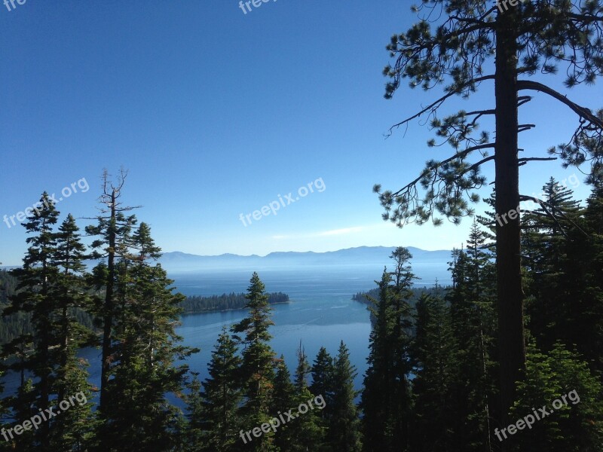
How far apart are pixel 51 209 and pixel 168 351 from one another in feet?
26.3

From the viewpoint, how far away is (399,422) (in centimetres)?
1981

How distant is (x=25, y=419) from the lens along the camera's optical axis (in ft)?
39.6

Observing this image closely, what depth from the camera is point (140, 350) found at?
1369cm

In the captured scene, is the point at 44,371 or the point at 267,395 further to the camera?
the point at 267,395

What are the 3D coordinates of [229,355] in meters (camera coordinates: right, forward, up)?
(-3.41, 14.84, -6.13)

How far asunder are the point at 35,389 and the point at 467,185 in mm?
16415

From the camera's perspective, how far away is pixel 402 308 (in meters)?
20.4

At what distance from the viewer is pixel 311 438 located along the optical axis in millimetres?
14008

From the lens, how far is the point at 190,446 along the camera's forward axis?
16.5 metres

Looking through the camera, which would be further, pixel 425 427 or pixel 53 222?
pixel 425 427

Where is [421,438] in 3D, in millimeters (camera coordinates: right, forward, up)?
(7298, 19000, -12926)

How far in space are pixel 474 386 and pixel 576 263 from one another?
7.17 m

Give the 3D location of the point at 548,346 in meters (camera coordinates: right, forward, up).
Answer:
(10.30, 13.05, -5.05)

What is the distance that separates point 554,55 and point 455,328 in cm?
1893

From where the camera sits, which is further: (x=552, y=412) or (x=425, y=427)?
(x=425, y=427)

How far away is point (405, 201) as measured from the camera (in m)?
6.02

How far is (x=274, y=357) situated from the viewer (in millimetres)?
14242

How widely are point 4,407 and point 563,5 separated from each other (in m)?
17.9

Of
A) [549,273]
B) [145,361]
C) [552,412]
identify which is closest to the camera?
[552,412]

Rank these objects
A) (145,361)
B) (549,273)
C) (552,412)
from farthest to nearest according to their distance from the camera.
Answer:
(145,361)
(549,273)
(552,412)

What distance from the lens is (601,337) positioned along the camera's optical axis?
461 inches

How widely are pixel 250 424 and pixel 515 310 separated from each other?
11871 millimetres
